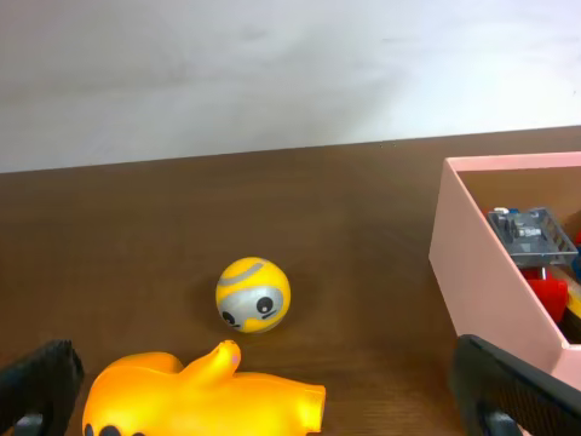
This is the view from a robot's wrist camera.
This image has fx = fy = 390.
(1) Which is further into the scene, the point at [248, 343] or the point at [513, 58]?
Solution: point at [513, 58]
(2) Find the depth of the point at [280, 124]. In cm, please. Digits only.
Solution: 59.0
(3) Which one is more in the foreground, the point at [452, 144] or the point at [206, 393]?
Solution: point at [206, 393]
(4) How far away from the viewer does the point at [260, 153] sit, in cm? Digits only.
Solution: 61.2
